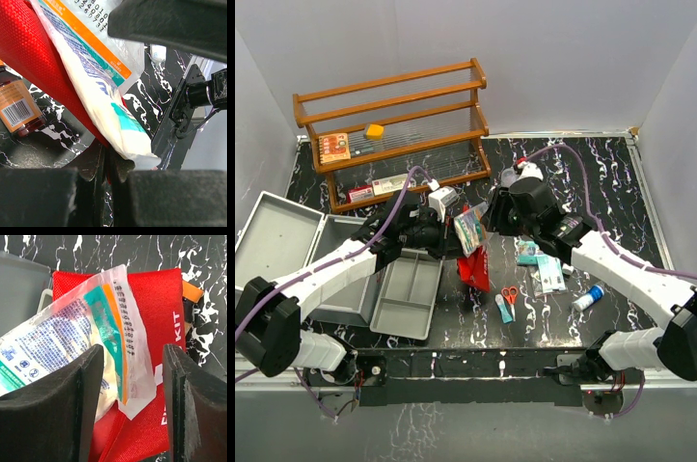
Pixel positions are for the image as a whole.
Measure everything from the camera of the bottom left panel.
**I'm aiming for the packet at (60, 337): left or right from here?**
Pretty sure it's left.

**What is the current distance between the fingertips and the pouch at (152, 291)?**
I estimate 7 centimeters.

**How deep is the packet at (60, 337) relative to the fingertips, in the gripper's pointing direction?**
1 centimeter ahead.

